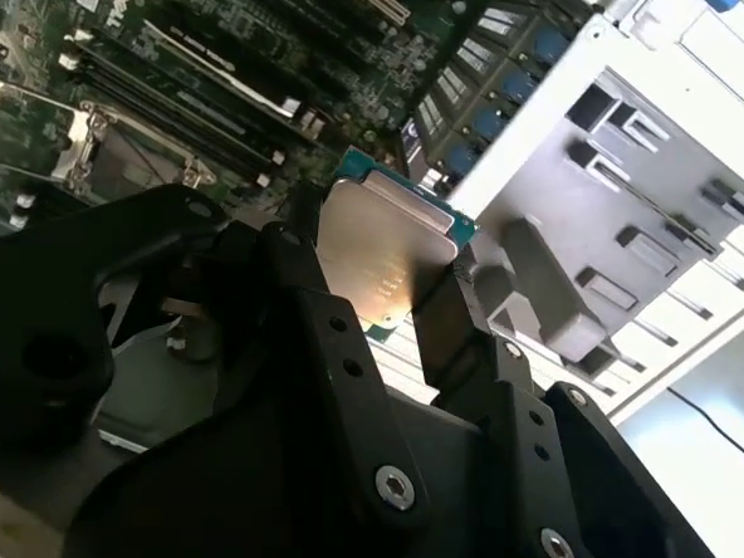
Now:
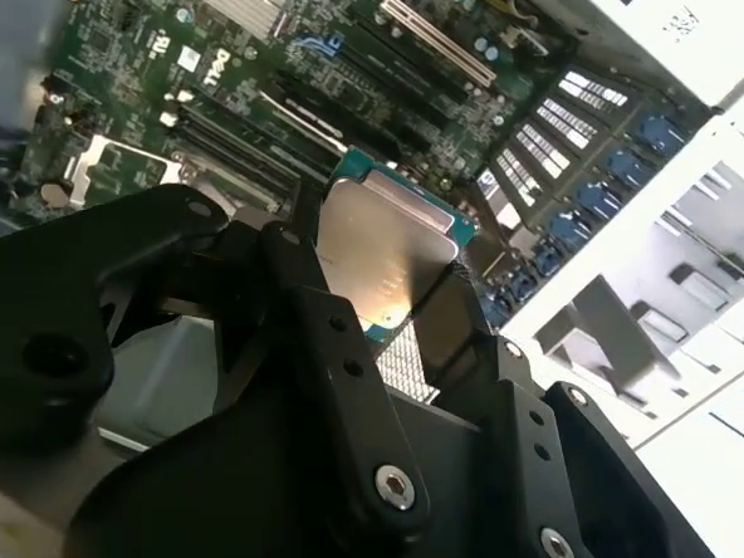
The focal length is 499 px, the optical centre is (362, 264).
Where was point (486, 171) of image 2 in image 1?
[410, 121]
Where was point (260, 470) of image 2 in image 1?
on the gripper
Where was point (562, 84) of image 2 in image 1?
[481, 22]
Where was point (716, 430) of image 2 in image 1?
[677, 407]
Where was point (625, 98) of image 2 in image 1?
[525, 18]
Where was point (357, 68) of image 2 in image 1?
[267, 8]
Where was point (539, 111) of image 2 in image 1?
[459, 51]
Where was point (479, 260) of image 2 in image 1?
hidden
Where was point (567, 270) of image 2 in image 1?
[458, 199]
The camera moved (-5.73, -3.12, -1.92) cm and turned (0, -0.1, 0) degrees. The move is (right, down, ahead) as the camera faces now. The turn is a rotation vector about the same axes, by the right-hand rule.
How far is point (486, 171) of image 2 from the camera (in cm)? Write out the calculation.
In image 1: (410, 121)
Lens distortion: small
Corrected for the turn = (410, 121) rotated by (0, 0.1, 0) degrees = (411, 121)
Parallax in x = 411 - 486 = -75 px
Pixels from centre = 411 - 362 = 49 px
Depth = (focal length * move right - pixels from centre * move ahead) / parallax = (499 * (-5.73) - 49 * (-1.92)) / (-75) = (-2859.27 - (-94.08)) / (-75) = -2765.19 / (-75) = 36.9 cm
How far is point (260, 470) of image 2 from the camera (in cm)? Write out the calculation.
In image 1: it moves with the camera, so can't triangulate
Estimated depth ≈ 6.6 cm
